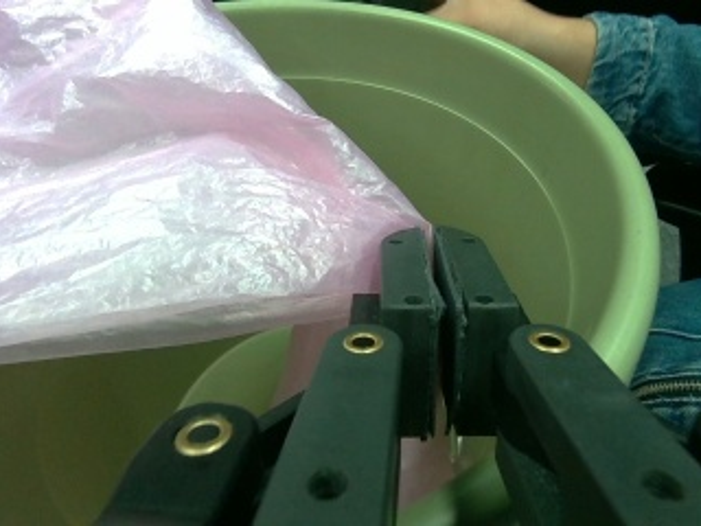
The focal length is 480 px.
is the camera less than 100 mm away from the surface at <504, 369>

Yes.

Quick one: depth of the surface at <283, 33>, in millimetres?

205 mm.

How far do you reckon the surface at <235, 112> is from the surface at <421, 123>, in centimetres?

8.8 cm.

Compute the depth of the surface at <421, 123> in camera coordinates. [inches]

7.9 in.

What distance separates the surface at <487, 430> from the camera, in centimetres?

8.3 cm.

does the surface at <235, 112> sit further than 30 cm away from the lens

No.

